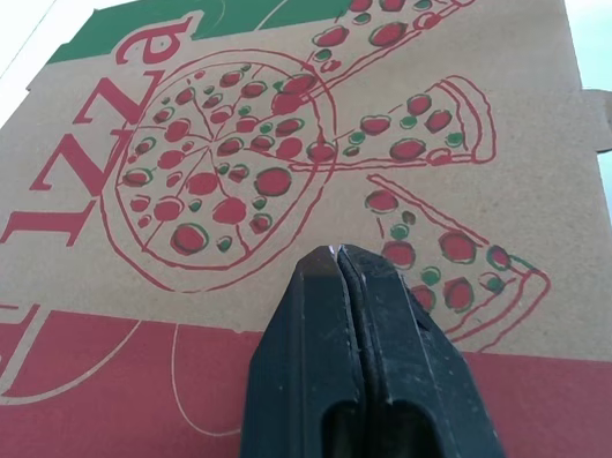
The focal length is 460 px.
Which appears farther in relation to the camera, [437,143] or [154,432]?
[437,143]

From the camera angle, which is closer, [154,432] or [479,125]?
[154,432]

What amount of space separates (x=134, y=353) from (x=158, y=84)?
0.344 ft

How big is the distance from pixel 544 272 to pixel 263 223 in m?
0.06

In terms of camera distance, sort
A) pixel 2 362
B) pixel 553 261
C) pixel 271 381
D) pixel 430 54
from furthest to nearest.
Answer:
pixel 430 54
pixel 2 362
pixel 553 261
pixel 271 381

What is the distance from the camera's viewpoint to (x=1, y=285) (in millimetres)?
129

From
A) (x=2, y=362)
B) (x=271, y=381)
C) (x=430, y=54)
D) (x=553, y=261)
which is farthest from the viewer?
(x=430, y=54)

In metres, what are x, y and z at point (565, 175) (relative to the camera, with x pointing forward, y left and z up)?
(0.101, -0.057, 0.012)

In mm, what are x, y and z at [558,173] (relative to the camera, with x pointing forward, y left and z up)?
(102, -56, 12)

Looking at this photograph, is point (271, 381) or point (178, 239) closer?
point (271, 381)

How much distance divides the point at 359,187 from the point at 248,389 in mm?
64

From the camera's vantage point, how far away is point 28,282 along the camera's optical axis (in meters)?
0.13

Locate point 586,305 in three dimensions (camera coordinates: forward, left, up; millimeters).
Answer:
(84, -51, -14)

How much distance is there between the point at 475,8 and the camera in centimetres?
14.2

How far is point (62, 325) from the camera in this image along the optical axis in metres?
0.12

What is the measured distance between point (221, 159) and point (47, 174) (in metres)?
0.07

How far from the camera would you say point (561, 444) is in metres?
0.07

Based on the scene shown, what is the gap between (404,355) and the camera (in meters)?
0.07

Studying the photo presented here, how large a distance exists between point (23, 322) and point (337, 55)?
12.1cm

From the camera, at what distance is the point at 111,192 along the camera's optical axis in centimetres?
14.0

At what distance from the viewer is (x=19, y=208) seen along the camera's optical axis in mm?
147

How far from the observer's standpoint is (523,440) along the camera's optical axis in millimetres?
75

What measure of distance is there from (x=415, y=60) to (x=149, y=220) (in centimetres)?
9.1
